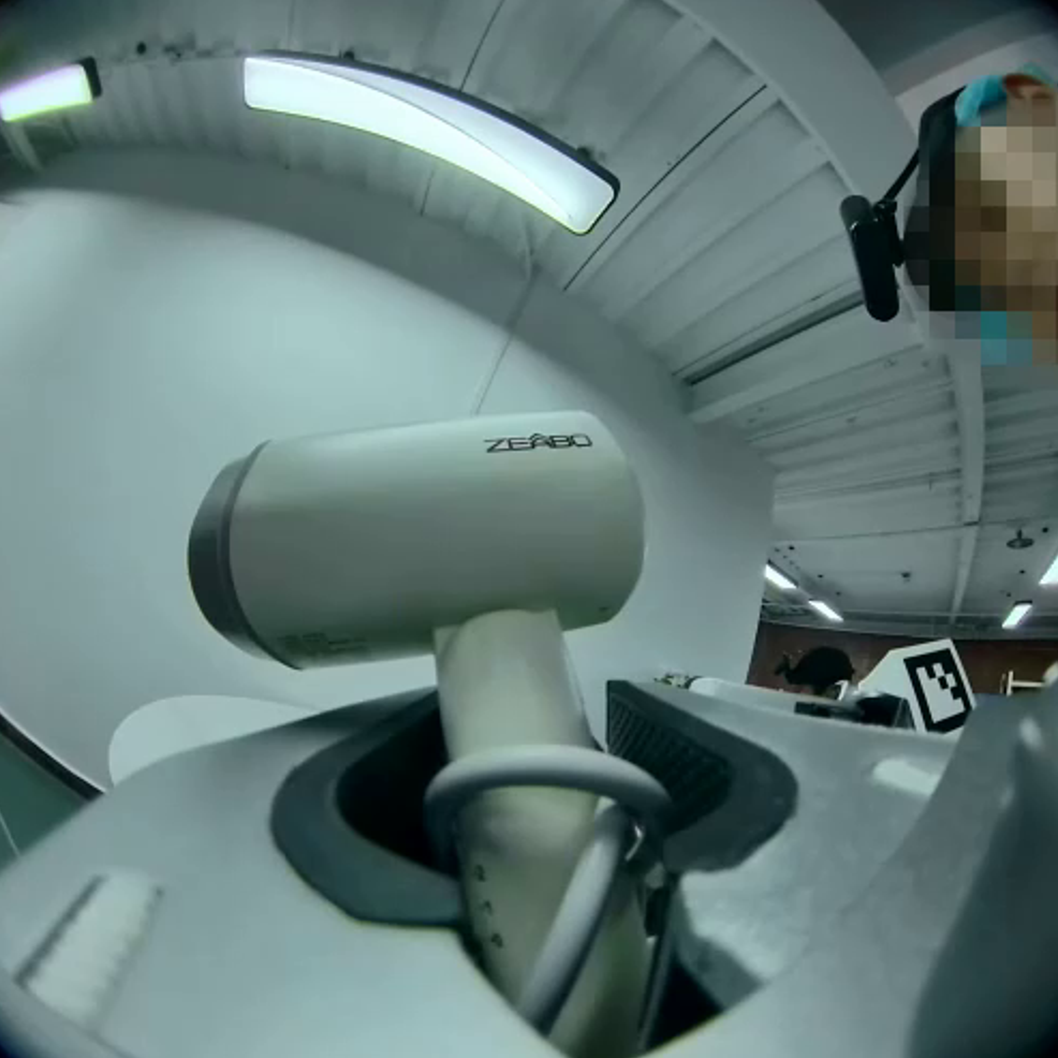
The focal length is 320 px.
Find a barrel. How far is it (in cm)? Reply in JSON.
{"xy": [417, 541], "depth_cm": 9.0}
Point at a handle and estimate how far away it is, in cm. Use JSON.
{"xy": [509, 724], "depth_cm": 7.6}
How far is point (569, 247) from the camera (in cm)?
105.9
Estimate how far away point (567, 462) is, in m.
0.100
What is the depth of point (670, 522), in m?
1.342
